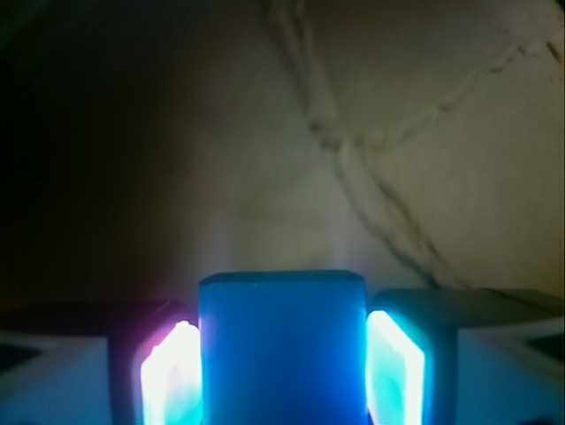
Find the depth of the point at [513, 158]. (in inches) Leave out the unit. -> 3.2
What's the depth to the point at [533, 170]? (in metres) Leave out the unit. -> 0.079
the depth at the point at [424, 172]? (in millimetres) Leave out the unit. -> 83
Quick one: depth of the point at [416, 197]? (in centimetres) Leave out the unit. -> 8.3
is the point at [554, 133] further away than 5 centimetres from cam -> Yes
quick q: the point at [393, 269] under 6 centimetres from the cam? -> No
